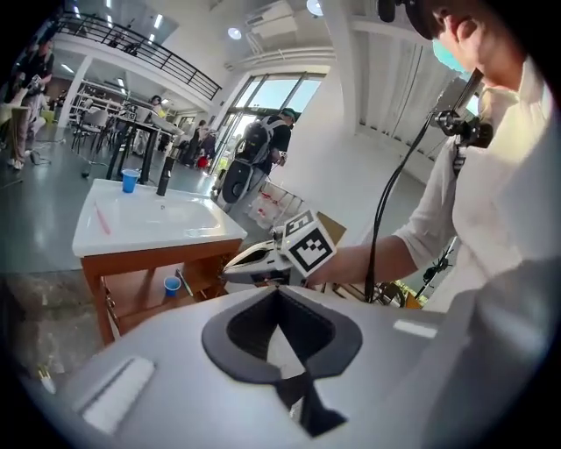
I'd like the distance from the camera to the dark bottle @ (163,174).

42 centimetres

Next, the distance between the surface at (366,169) and the dark bottle @ (163,174).

269 centimetres

i need the depth for the surface at (192,273)

63 centimetres

What is the distance between the camera and the surface at (266,192)?

255 centimetres

